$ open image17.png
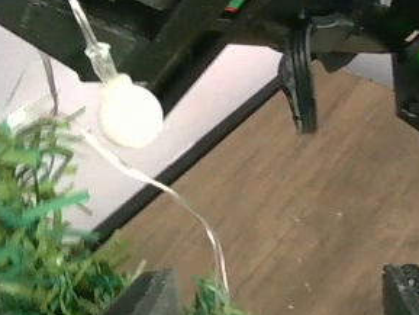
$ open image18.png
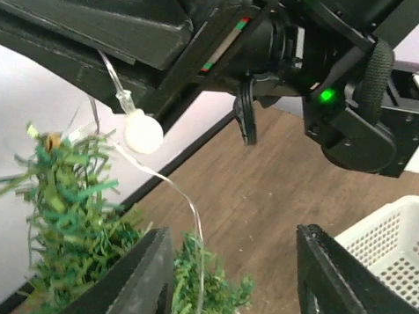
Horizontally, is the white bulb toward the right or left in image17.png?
left
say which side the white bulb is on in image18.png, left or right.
left
